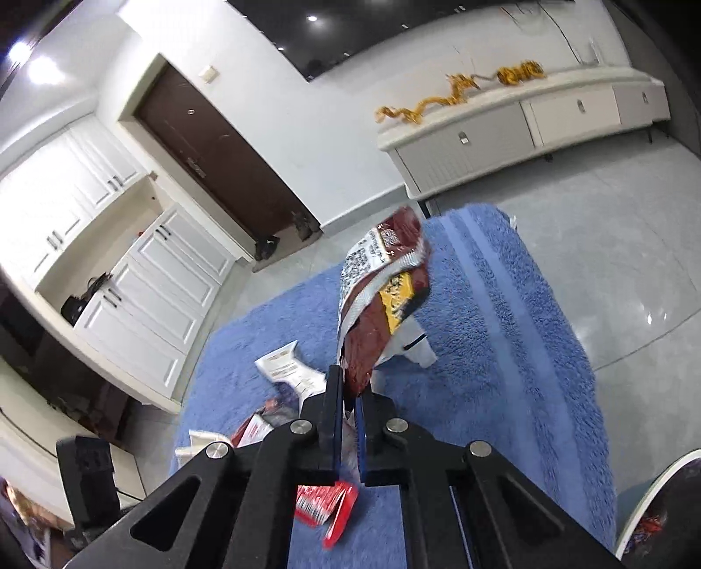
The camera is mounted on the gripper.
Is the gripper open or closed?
Closed on a brown wrapper.

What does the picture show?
A black gripper holds a brown wrapper above a blue towel strewn with other wrappers, in a room with white cabinets, a dark door and a low cabinet under a wall-mounted screen.

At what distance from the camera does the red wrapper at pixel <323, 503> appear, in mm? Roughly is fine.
about 171 mm

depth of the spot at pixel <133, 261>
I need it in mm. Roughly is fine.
about 1489 mm

